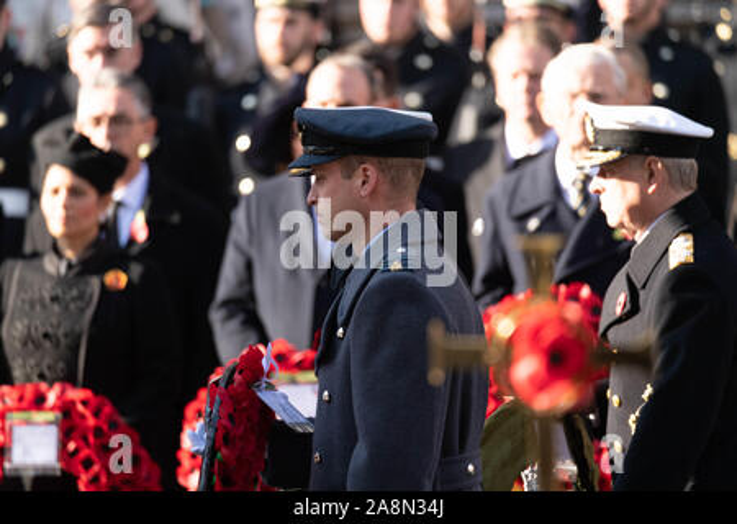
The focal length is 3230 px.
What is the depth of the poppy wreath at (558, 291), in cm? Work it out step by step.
Opposite edges: (488, 390), (601, 299)
Physical size ≈ 31.8 cm
Size in the image = √((601 − 488)² + (390 − 299)²) = 145 px
Distance from the camera = focal length × physical size / size in the image = 3230 × 31.8 / 145 = 708.4 cm
